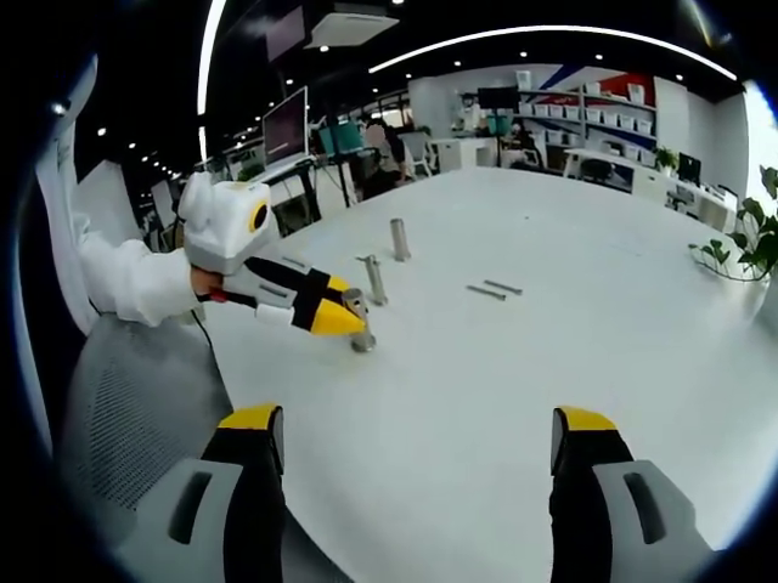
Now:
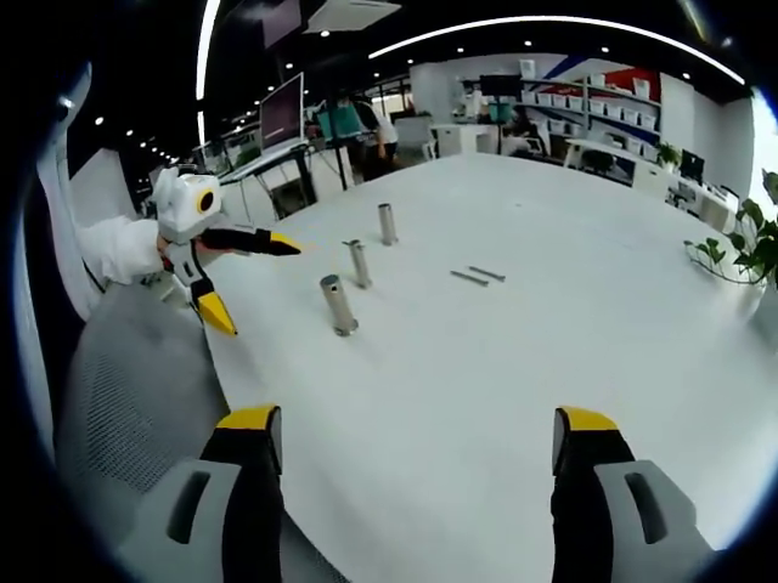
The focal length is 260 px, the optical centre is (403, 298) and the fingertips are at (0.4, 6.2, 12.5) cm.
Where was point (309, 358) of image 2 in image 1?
[326, 376]
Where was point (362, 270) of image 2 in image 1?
[378, 286]
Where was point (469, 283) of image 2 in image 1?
[485, 297]
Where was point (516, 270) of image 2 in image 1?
[528, 282]
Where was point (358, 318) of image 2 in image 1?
[375, 335]
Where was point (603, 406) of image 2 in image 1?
[604, 410]
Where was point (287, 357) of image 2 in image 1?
[303, 375]
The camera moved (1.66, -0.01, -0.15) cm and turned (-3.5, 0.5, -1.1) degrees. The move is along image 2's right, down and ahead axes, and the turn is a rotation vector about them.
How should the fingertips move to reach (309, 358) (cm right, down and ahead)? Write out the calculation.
Same point in image 1: (326, 376)
Lens distortion: too large to triangulate
Estimated depth ≈ 24.5 cm
Right of the camera ≈ -9.5 cm
Down from the camera ≈ 6.1 cm
From the fingertips = (right, down, depth) - fingertips = (-9.5, 6.1, 24.5) - (0.4, 6.2, 12.5) = (-9.9, -0.1, 12.0) cm
Between the fingers? no
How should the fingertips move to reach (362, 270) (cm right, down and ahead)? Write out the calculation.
Same point in image 1: (378, 286)
Lens distortion: small
Corrected for the turn = (378, 286) rotated by (3.5, -0.5, 1.1) degrees = (376, 269)
Parallax in x = 376 - 362 = 14 px
Pixels from centre = 376 - 403 = -27 px
Depth = (focal length · move right - pixels from centre · move ahead) / parallax = (260 · 1.66 - (-27) · (-0.15)) / 14 = (431.6 - 4.05) / 14 = 427.55 / 14 = 30.5 cm
Right of the camera = (x - centre x) · depth / focal length = (362 - 403) · 30.5 / 260 = -4.8 cm
Down from the camera = (y - centre y) · depth / focal length = (270 - 298) · 30.5 / 260 = -3.3 cm
From the fingertips = (right, down, depth) - fingertips = (-4.8, -3.3, 30.5) - (0.4, 6.2, 12.5) = (-5.2, -9.5, 18.0) cm
Between the fingers? no
